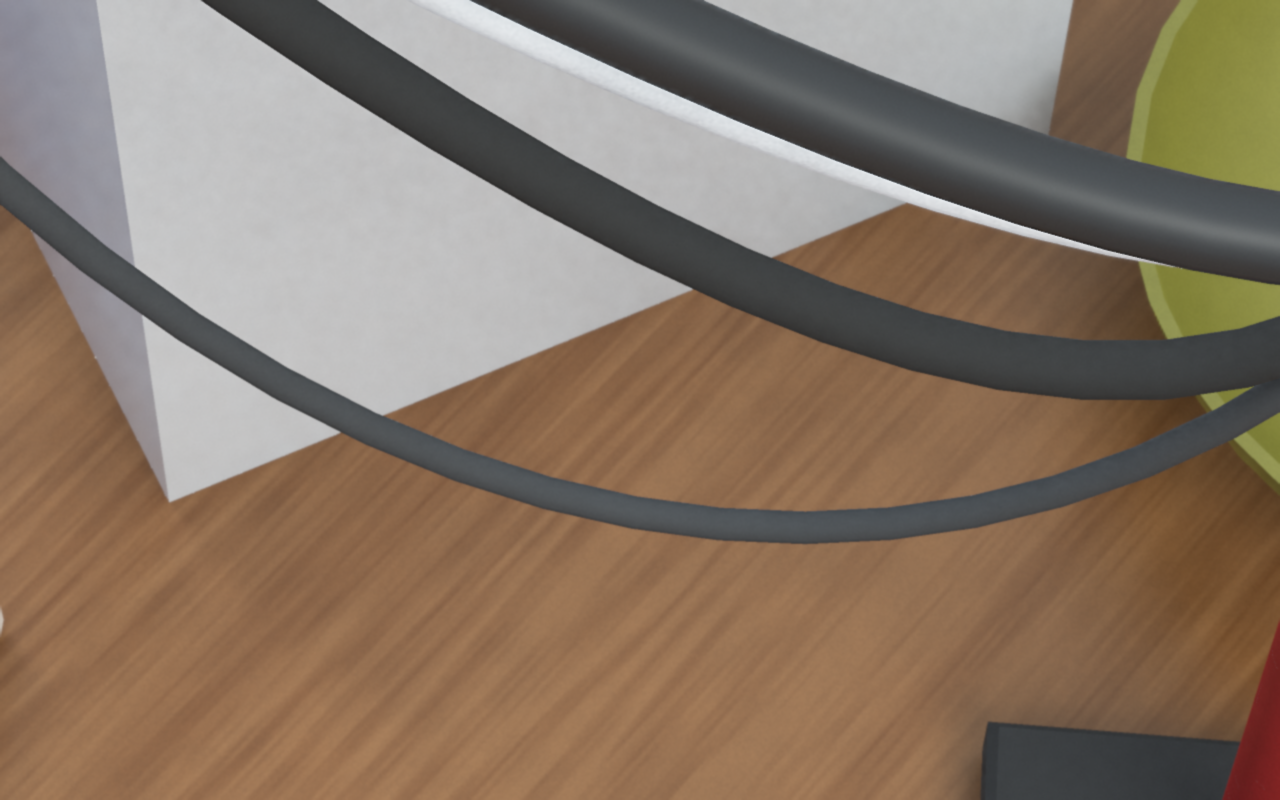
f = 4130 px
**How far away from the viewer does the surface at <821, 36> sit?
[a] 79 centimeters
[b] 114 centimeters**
[a]

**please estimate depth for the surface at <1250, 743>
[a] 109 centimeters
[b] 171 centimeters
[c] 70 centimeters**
[c]

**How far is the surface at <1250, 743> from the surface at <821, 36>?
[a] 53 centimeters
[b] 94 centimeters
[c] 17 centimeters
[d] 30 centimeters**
[c]

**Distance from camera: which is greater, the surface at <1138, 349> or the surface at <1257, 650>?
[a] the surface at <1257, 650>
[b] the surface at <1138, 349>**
[a]

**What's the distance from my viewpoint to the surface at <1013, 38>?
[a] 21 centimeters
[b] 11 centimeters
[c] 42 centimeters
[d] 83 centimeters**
[d]

